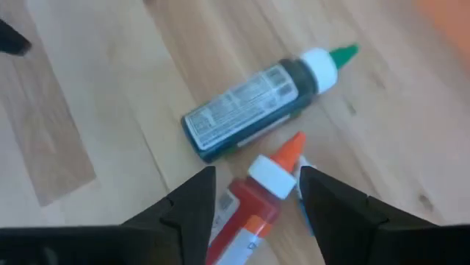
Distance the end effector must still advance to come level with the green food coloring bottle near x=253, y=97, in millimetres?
Approx. 39 mm
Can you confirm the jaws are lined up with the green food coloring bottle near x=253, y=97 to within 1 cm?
No
